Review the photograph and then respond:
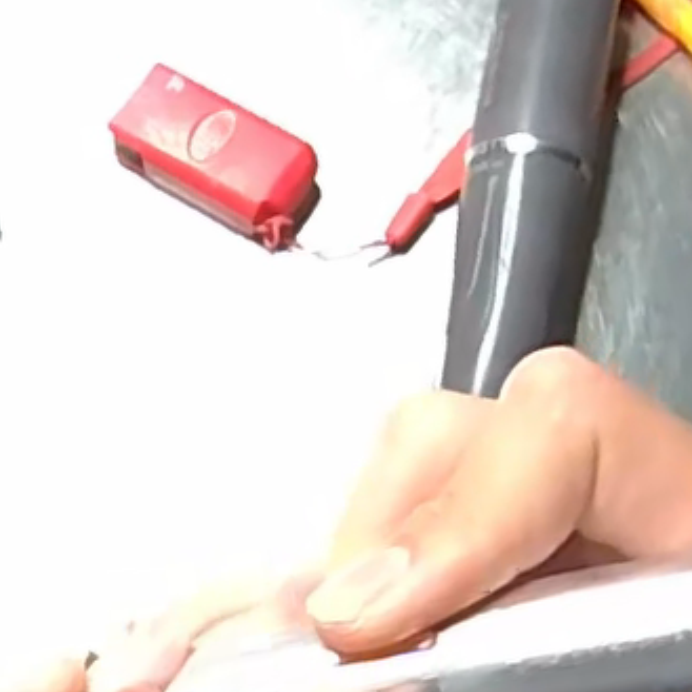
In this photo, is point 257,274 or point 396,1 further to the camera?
point 396,1

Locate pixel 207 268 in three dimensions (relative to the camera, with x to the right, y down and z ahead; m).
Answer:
(-0.031, -0.017, 0.263)

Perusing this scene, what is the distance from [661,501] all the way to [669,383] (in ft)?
0.357

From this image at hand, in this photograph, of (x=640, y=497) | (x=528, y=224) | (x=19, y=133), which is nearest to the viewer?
(x=640, y=497)

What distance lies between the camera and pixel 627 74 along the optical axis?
28.5 cm

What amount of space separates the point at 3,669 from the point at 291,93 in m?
0.142

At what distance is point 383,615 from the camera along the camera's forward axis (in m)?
0.149

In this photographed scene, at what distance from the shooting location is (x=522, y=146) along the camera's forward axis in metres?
0.251

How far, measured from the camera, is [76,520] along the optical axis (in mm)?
242

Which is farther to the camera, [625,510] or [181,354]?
[181,354]

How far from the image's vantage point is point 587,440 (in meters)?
0.153

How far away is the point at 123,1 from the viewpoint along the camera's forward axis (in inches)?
11.29

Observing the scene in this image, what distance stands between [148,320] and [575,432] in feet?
0.425

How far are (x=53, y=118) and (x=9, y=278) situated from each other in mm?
42

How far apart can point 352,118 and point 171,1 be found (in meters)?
0.057

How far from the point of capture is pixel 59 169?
0.882 feet

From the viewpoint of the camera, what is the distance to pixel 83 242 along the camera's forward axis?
0.263 meters

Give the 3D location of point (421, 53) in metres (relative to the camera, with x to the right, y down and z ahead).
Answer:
(0.018, -0.071, 0.283)

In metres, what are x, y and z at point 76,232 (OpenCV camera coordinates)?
(-0.061, -0.026, 0.263)

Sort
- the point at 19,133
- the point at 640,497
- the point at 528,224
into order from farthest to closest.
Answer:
the point at 19,133, the point at 528,224, the point at 640,497

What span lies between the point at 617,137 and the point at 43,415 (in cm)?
14.6

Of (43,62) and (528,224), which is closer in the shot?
(528,224)

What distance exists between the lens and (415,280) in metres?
0.261
